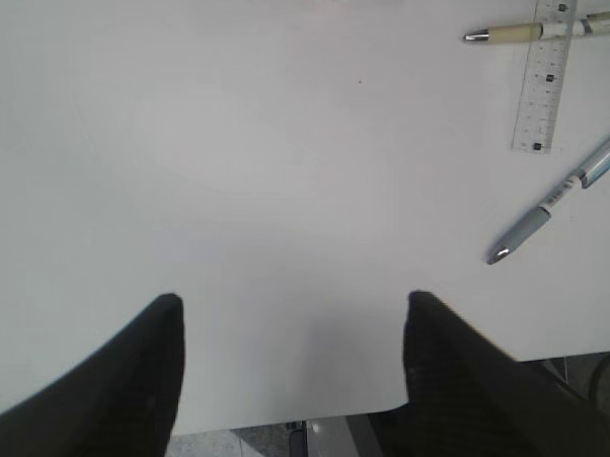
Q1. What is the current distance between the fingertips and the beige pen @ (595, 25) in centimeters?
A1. ~36.4 cm.

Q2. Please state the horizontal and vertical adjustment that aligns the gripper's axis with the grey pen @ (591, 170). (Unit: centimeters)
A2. 21.4 cm to the right, 3.9 cm down.

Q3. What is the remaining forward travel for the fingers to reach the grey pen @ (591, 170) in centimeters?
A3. ~24.5 cm.

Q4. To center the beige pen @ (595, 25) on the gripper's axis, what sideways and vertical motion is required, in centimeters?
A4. 21.9 cm to the right, 5.8 cm up.

